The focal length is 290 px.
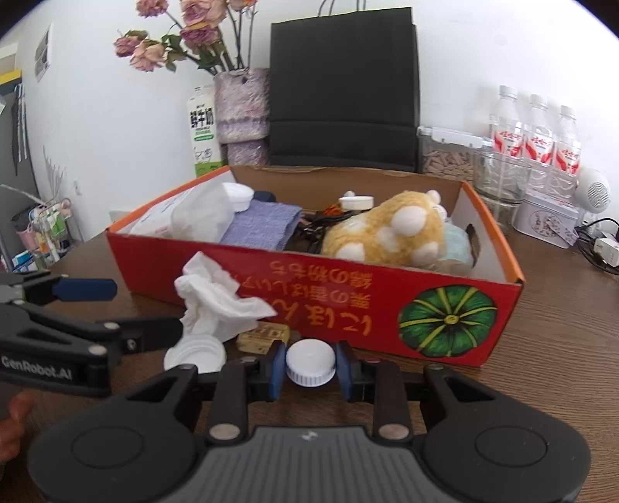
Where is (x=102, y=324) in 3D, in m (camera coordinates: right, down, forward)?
(-0.094, 0.020, 0.104)

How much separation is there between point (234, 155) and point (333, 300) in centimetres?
47.5

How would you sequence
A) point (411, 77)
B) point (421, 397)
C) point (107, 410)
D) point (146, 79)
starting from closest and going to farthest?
point (107, 410), point (421, 397), point (411, 77), point (146, 79)

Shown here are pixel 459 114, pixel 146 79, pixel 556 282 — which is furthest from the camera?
pixel 146 79

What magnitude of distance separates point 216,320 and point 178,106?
2.493ft

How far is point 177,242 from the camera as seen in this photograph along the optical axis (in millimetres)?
184

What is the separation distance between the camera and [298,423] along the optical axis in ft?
0.484

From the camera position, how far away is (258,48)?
469mm

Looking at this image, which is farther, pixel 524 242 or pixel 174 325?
pixel 524 242

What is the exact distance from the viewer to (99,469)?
3.5 cm

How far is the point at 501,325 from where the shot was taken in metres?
0.142

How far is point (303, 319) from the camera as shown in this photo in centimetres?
18.9

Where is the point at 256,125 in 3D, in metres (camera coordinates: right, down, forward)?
(-0.102, -0.289, 0.478)

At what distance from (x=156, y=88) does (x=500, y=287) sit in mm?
953

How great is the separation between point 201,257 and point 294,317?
0.241 ft

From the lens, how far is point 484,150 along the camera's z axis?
33.3cm

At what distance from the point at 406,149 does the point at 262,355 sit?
0.365 m

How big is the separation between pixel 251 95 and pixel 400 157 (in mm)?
295

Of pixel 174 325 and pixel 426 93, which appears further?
pixel 426 93

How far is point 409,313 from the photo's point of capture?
0.159 m

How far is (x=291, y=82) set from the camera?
40.4cm

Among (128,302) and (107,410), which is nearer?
(107,410)

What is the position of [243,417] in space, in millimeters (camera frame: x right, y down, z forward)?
(-16, 33, 62)
